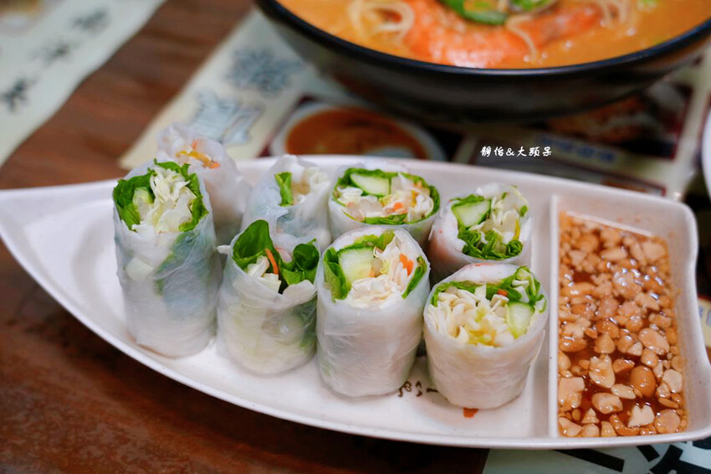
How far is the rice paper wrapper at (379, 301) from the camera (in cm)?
31.0
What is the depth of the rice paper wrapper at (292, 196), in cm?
34.7
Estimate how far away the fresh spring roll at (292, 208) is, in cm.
34.7
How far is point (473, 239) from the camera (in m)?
0.319
